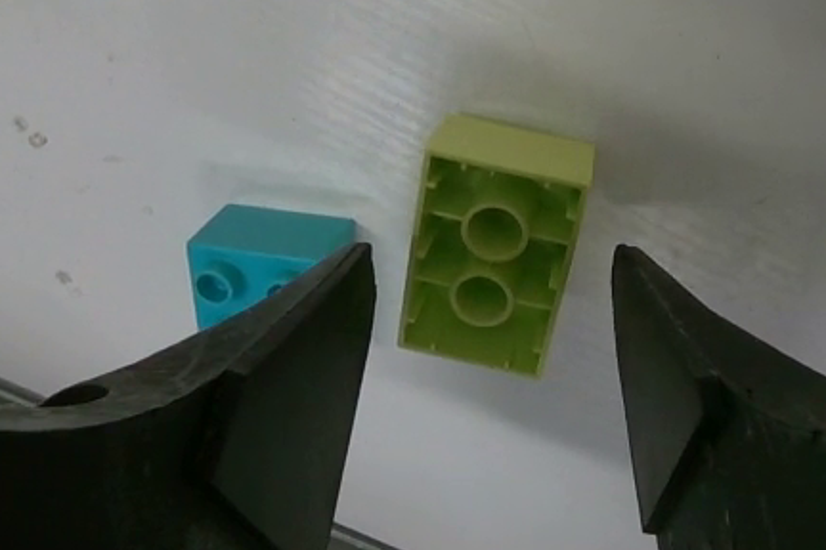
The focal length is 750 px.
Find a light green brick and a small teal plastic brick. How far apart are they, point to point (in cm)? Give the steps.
Light green brick: at (505, 188), depth ~ 14.3 cm
Small teal plastic brick: at (249, 249), depth ~ 15.9 cm
Gap in the image plane ~ 5.6 cm
Depth gap = 15.9 - 14.3 = 1.6 cm
Total distance = sqrt(gap in the image plane**2 + depth gap**2) = sqrt(5.6**2 + 1.6**2) = 5.8 cm
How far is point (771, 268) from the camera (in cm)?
16.3
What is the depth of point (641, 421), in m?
0.112
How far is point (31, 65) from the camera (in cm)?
16.7
